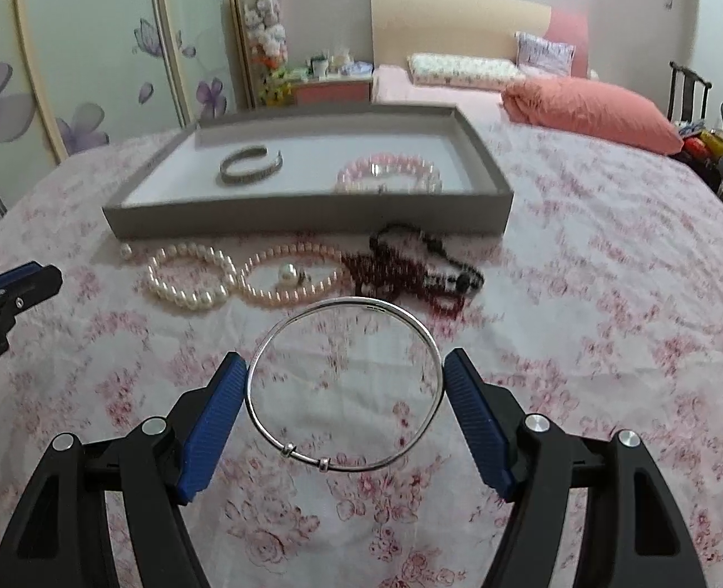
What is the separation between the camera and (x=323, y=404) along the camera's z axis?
154mm

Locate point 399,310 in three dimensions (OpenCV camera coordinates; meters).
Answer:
(0.015, 0.007, 0.139)

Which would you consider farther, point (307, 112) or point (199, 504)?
point (307, 112)

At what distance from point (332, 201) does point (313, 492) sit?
0.169 m

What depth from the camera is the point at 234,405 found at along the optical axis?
10.1 centimetres

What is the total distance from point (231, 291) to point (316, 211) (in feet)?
0.252

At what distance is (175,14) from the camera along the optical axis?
1036 millimetres

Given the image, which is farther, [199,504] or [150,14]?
[150,14]

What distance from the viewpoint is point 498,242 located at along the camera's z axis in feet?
0.747

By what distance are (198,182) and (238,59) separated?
2.145m

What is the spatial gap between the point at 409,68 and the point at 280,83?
2.616ft

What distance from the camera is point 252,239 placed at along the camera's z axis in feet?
0.783

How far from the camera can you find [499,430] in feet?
0.243

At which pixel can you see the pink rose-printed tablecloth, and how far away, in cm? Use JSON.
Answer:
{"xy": [598, 330], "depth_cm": 17.1}

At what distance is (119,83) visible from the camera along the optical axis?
885mm

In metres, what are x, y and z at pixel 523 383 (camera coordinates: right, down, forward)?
(0.081, 0.046, 0.155)

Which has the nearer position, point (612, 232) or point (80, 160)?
point (612, 232)

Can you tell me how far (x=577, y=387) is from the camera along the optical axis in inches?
5.86
